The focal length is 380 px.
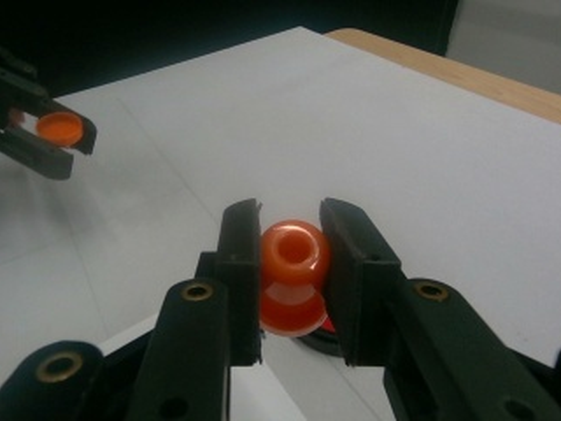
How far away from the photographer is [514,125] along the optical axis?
347mm

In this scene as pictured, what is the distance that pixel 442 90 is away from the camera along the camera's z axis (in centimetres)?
40.3

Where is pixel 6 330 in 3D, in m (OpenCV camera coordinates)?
(-0.158, 0.069, 0.209)

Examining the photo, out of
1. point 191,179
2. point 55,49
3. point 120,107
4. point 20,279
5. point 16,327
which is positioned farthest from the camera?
point 55,49

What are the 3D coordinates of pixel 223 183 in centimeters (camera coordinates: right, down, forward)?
(-4.6, -2.2, 30.1)

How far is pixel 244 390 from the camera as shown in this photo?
182 millimetres

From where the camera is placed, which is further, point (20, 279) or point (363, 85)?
point (363, 85)

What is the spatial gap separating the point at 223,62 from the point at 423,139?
27.2 centimetres

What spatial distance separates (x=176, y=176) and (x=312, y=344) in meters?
0.183

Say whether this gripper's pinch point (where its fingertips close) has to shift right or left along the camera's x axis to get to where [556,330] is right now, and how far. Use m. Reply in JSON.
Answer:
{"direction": "right", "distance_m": 0.138}

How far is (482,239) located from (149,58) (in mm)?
465

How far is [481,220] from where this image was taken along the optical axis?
0.861ft

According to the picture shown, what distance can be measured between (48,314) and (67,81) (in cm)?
35.7

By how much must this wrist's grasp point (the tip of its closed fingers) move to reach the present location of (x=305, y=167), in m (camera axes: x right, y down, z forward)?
(0.018, -0.041, 0.200)

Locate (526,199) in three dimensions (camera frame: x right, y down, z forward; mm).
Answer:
(172, -8, 277)

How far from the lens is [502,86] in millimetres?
442

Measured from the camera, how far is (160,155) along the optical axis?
334 millimetres

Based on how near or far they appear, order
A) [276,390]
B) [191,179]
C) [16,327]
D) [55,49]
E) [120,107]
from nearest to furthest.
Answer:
[276,390] → [16,327] → [191,179] → [120,107] → [55,49]

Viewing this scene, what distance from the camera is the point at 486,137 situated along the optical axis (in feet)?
1.099

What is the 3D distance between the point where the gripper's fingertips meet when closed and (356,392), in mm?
109

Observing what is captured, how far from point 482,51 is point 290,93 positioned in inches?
57.05

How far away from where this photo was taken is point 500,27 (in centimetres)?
144.5

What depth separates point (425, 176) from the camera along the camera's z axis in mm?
299

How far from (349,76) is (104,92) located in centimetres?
28.4

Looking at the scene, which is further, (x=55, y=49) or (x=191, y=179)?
(x=55, y=49)

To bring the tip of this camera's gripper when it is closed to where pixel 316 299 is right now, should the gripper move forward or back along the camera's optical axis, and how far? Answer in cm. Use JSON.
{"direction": "back", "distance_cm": 1.7}

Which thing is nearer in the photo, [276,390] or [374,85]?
[276,390]
